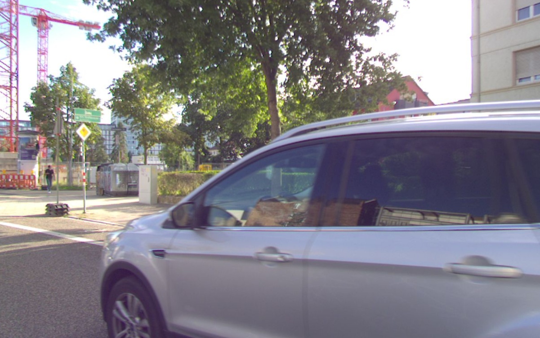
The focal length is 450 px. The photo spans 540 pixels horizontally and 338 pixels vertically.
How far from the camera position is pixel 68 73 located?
34.6 m

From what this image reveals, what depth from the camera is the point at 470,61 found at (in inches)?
949

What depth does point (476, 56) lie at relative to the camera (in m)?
23.8

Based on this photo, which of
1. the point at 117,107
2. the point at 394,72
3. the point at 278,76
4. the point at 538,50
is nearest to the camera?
the point at 394,72

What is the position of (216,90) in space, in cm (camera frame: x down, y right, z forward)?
(-215, -151, 1254)

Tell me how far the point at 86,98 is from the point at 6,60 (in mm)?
13401

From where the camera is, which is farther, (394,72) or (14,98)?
(14,98)

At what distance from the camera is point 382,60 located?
423 inches

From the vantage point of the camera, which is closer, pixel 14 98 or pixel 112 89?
pixel 112 89

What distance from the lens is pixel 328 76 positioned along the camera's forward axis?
438 inches

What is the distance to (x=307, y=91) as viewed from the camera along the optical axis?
13227mm

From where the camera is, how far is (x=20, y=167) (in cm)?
3319

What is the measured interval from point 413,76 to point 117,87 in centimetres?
1942

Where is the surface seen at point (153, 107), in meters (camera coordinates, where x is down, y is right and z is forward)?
(-3.75, -7.31, 27.89)

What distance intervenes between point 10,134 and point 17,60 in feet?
22.0

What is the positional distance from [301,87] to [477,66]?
1501 centimetres

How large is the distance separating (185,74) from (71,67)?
89.8 ft

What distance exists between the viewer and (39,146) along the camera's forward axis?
34063 millimetres

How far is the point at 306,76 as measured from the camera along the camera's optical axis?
1173 centimetres

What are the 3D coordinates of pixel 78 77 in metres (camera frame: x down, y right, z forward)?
(-7.14, -15.45, 35.85)

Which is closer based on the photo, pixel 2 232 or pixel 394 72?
pixel 2 232

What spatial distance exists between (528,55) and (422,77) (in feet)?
41.9

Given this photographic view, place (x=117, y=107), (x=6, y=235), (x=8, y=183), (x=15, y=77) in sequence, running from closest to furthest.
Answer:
(x=6, y=235) → (x=117, y=107) → (x=8, y=183) → (x=15, y=77)
